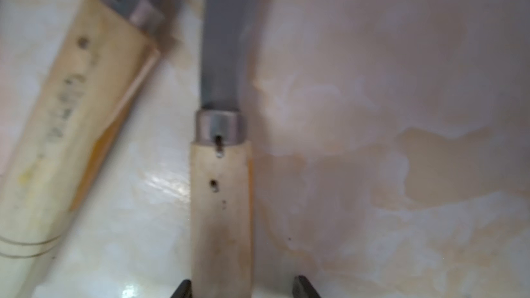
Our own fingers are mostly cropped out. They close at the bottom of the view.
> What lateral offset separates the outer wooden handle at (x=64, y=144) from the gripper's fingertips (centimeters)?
From here, 6.0 centimeters left.
